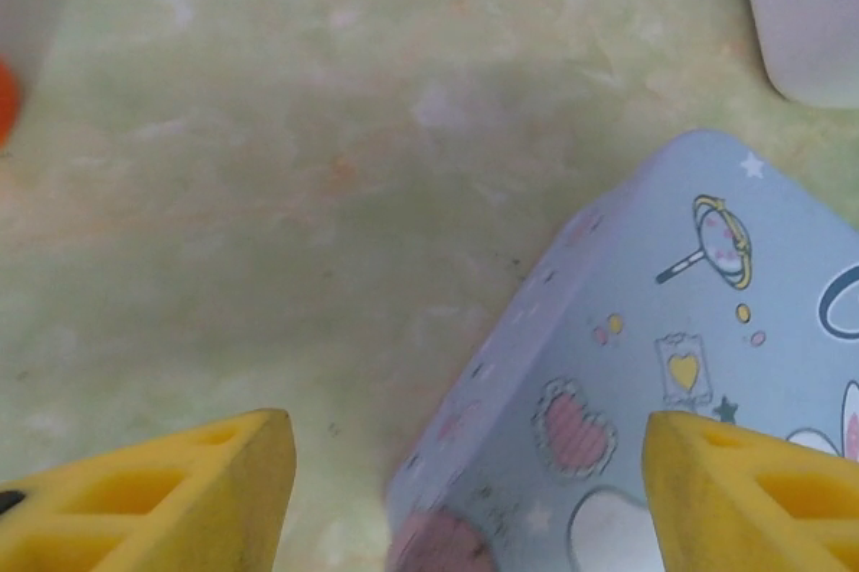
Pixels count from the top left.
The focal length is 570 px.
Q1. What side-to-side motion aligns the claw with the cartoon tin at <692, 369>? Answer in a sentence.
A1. Centering the tool tip on the cartoon tin at <692, 369> calls for a sideways translation of 4.7 centimetres right.

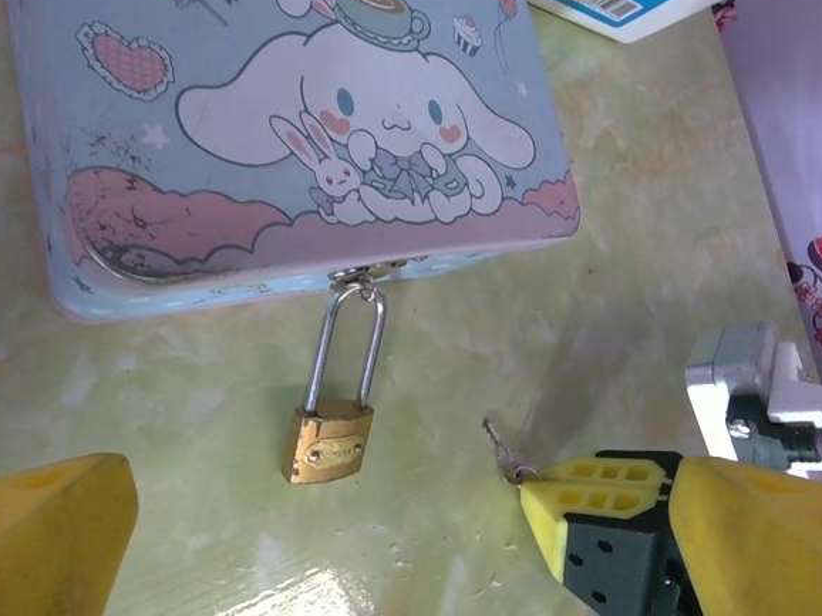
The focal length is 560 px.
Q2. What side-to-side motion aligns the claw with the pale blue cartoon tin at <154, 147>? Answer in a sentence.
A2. Centering the tool tip on the pale blue cartoon tin at <154, 147> calls for a sideways translation of 5.5 centimetres left.

